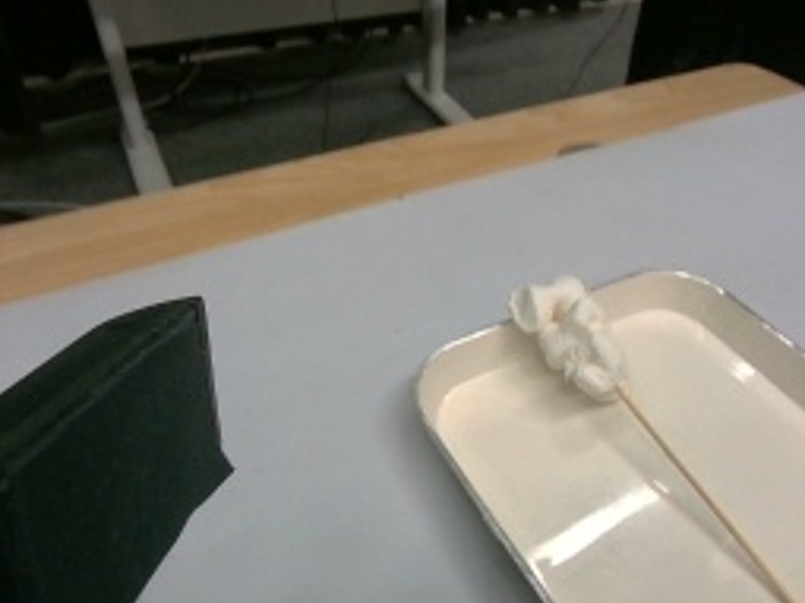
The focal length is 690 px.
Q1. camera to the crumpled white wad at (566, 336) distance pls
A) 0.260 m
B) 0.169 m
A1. A) 0.260 m

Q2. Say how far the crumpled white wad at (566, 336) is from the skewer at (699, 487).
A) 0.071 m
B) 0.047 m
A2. A) 0.071 m

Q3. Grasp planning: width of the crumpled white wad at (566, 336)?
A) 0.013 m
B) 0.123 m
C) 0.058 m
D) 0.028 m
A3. D) 0.028 m

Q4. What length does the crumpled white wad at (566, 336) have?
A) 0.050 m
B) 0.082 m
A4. A) 0.050 m

